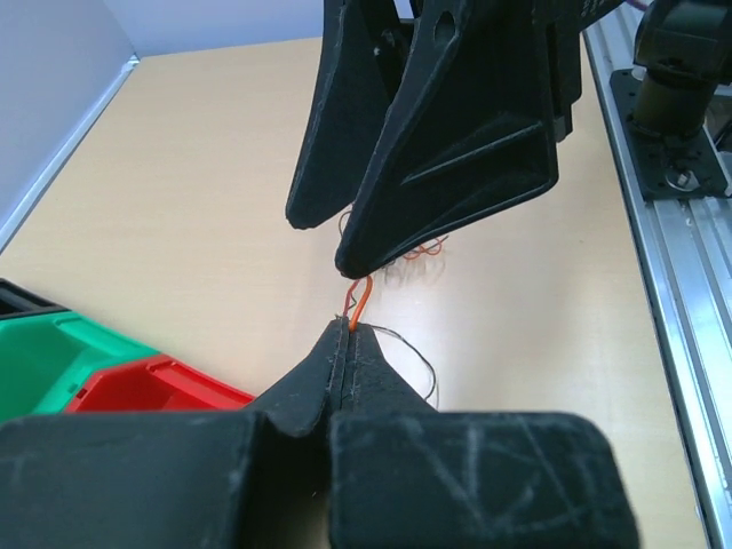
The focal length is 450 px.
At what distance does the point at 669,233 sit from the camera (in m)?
0.394

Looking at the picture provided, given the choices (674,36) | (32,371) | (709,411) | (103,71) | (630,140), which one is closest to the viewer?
(709,411)

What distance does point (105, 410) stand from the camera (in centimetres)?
32.9

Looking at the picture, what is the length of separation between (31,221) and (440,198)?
621mm

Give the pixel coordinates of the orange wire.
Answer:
[364, 301]

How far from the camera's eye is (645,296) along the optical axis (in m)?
0.366

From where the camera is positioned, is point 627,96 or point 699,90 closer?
point 699,90

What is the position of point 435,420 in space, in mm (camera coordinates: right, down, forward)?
(5, 11, 34)

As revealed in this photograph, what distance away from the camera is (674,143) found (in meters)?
0.436

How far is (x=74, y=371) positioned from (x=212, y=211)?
215 mm

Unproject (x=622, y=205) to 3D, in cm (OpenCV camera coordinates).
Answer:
(24.1, -7.2, 42.1)

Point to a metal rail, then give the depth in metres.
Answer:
[669,273], 0.373 metres

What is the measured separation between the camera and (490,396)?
34.2cm

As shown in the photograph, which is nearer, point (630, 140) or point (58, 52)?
point (630, 140)

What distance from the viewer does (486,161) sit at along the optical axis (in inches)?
5.82

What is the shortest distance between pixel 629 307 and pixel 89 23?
0.852m

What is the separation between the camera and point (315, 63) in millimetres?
661

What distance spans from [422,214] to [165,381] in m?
0.286

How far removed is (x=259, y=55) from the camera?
27.74 inches
